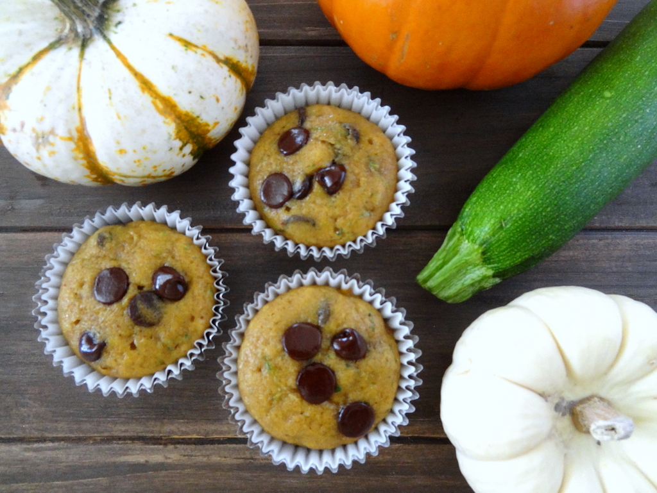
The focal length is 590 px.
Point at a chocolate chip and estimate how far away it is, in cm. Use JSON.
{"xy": [316, 383], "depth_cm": 19.6}
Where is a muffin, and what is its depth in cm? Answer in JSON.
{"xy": [319, 370], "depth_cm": 19.6}
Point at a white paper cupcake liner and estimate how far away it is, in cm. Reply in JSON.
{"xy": [343, 450], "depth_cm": 20.9}
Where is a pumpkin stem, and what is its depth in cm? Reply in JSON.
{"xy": [601, 419], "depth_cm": 18.0}
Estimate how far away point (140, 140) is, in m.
0.193
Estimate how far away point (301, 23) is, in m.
0.244
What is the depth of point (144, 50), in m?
0.188
